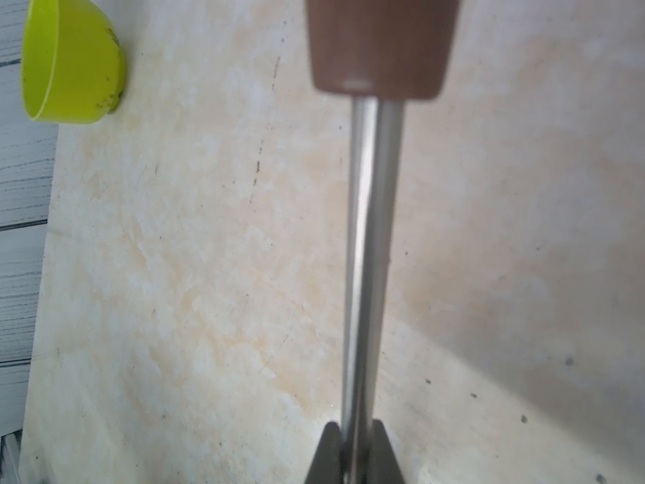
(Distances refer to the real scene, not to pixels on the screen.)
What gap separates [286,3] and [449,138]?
136 millimetres

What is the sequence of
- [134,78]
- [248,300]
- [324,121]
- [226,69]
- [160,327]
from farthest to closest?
[134,78], [160,327], [226,69], [248,300], [324,121]

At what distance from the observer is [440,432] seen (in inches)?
4.50

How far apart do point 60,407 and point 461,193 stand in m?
0.565

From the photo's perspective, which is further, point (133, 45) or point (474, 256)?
point (133, 45)

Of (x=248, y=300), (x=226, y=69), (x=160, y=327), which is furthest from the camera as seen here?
(x=160, y=327)

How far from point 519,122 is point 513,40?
28 mm

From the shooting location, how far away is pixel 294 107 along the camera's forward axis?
17.9cm

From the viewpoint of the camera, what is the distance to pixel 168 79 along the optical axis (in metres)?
0.280

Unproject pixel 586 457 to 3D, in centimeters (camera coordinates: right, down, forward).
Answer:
(8.3, 6.3, 8.5)

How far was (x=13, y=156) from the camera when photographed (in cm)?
46.9

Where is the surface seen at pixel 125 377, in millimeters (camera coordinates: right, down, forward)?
(-189, 123, 313)

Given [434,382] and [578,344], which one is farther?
[434,382]

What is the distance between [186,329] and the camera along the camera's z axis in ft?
0.802

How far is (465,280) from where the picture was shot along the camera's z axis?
0.366ft

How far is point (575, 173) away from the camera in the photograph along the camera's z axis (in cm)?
9.1

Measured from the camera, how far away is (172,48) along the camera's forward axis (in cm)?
27.8

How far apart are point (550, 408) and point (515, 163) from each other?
0.079 m

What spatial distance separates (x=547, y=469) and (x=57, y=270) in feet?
1.910

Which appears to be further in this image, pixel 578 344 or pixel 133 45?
pixel 133 45

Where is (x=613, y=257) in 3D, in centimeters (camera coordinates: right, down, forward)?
(8.9, 0.4, 8.4)

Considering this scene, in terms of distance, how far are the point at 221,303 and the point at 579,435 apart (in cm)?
19.9

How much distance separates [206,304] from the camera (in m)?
0.229
